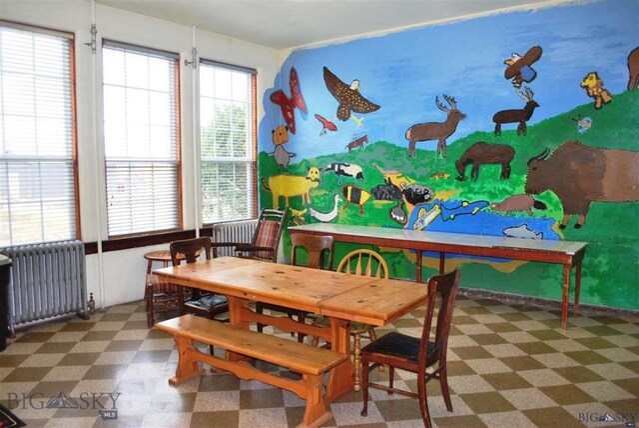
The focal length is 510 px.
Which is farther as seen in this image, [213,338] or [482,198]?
[482,198]

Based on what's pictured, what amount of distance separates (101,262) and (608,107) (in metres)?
5.37

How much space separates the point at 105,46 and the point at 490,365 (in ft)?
15.7

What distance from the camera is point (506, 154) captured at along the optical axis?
561 cm

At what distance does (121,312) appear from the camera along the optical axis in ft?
17.4

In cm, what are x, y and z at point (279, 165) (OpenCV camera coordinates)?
(-59, -71, 748)

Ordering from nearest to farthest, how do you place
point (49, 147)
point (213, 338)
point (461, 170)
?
point (213, 338), point (49, 147), point (461, 170)

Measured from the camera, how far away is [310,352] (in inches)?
122

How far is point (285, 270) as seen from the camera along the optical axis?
3.99m

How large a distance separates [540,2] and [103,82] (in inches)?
181

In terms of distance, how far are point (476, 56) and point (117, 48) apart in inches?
154

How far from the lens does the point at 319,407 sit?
3.06 meters

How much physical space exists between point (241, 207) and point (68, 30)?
119 inches

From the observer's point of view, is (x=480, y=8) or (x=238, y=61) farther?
(x=238, y=61)

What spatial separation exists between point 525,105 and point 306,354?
387cm

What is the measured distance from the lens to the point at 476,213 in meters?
5.83

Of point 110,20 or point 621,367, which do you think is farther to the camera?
point 110,20

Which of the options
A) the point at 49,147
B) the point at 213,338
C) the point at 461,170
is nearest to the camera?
the point at 213,338

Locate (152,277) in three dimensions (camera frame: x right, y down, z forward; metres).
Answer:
(-1.59, 0.60, 4.87)

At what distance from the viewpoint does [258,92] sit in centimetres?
710

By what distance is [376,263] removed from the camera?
6.84m

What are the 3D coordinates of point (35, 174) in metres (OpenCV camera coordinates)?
(-2.73, -0.38, 4.92)

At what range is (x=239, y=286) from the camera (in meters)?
3.45
